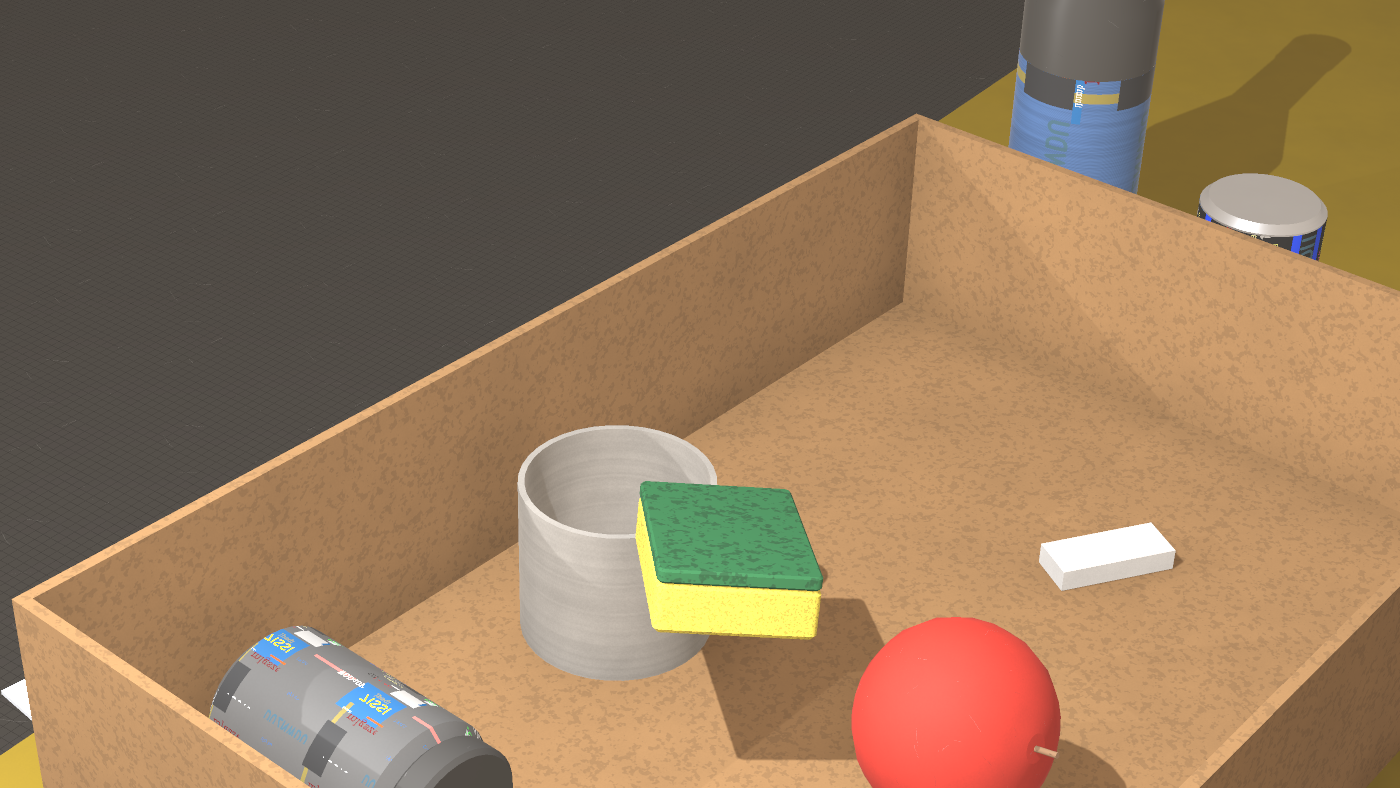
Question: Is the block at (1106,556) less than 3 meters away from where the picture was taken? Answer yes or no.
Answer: Yes.

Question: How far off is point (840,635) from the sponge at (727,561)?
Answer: 0.177 meters or so.

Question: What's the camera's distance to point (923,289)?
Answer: Point (923,289) sits about 1.320 meters away.

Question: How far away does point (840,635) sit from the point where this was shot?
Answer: Roughly 1.070 meters.

